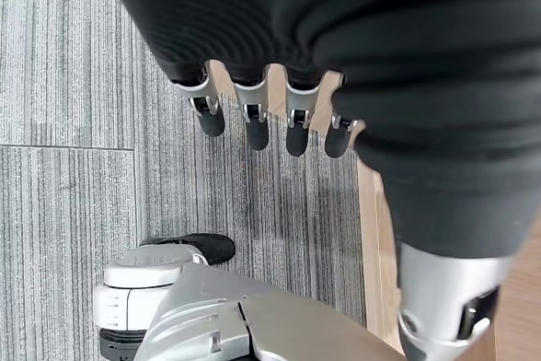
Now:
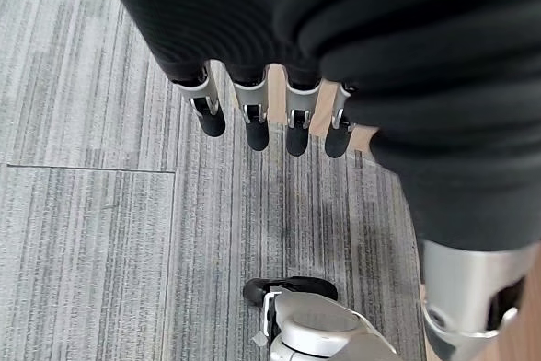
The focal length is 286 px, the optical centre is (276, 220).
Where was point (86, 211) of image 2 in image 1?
[39, 192]
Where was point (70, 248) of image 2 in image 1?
[28, 232]
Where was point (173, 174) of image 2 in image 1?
[132, 151]
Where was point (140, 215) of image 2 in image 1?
[101, 195]
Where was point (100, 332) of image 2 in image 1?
[73, 311]
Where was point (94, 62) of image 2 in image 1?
[26, 19]
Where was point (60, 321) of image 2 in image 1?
[29, 304]
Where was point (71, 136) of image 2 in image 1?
[10, 109]
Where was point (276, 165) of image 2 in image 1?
[238, 142]
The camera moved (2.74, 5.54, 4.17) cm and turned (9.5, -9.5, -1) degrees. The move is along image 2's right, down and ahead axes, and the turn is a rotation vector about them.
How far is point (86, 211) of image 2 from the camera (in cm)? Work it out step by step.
Match in image 1: (39, 192)
Lens distortion: small
With the camera's turn undone = (39, 192) rotated by (-9.5, 9.5, 1) degrees = (111, 237)
Parallax in y = 237 - 211 = 26 px
Pixels from centre = 237 - 220 = 17 px
Depth = (focal length × move down - pixels from centre × move ahead) / parallax = (286 × 5.54 - 17 × 4.17) / 26 = (1584.44 - 70.89) / 26 = 1513.55 / 26 = 58.2 cm
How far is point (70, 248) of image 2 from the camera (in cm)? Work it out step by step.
Match in image 1: (28, 232)
Lens distortion: small
With the camera's turn undone = (28, 232) rotated by (-9.5, 9.5, 1) degrees = (97, 273)
Parallax in x = 97 - 70 = 27 px
Pixels from centre = 97 - 276 = -179 px
Depth = (focal length × move right - pixels from centre × move ahead) / parallax = (286 × 2.74 - (-179) × 4.17) / 27 = (783.64 - (-746.43)) / 27 = 1530.07 / 27 = 56.7 cm
